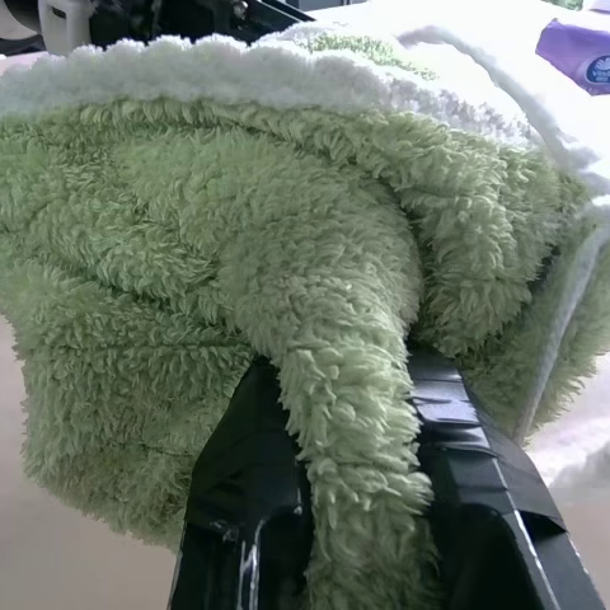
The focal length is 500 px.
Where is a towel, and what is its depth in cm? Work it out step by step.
Location: (177, 209)
Endpoints: (116, 529), (320, 26)
Apparent size = √((320 − 116)² + (529 − 26)²) = 543 px
Actual size ≈ 9.0 cm
Distance = focal length × actual size ÷ apparent size = 500 × 9.0 ÷ 543 = 8.3 cm
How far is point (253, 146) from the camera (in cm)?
7.5
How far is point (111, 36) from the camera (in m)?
0.153
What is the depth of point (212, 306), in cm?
7.7
